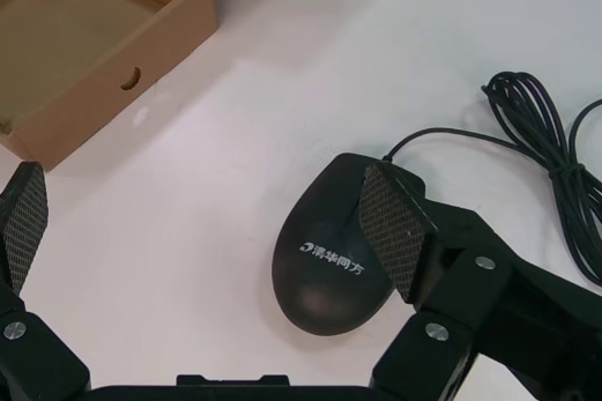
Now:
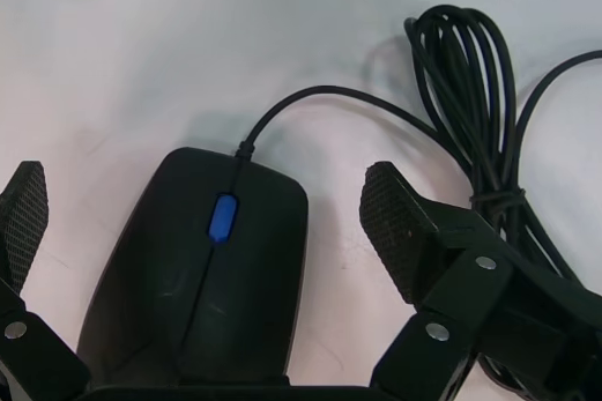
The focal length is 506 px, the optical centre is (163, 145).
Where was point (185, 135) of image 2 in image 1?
[354, 150]
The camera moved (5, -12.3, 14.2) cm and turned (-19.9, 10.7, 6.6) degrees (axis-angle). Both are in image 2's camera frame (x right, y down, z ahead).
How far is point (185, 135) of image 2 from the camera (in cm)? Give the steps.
In image 1: (354, 150)
Lens distortion: small
With the camera's turn undone = (354, 150) rotated by (19.9, -10.7, -6.6) degrees = (249, -46)
Shift in y = -46 − 135 = -181 px
Pixels from centre = -46 − 145 = -191 px
Depth = (focal length × move down − pixels from centre × move ahead) / shift = (506 × (-12.3) − (-191) × 14.2) / (-181) = (-6223.8 − (-2712.2)) / (-181) = -3511.6 / (-181) = 19.4 cm
